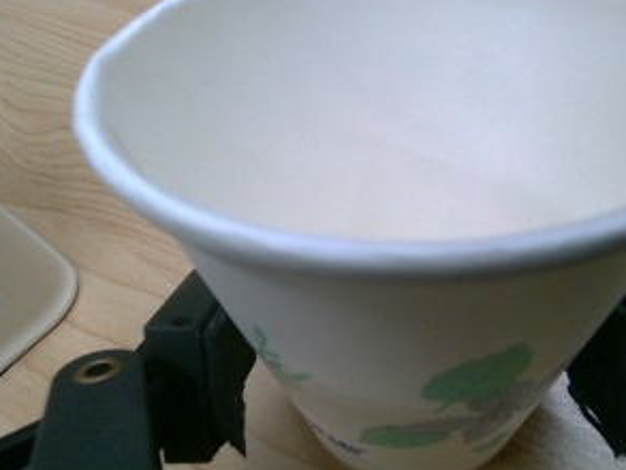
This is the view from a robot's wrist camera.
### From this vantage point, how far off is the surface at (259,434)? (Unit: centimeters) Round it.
11

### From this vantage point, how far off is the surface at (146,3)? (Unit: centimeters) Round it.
25

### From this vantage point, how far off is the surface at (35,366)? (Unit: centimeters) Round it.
13

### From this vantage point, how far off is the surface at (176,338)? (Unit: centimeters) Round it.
7

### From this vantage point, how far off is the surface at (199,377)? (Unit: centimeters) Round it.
7

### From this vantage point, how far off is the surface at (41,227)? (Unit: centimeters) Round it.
16

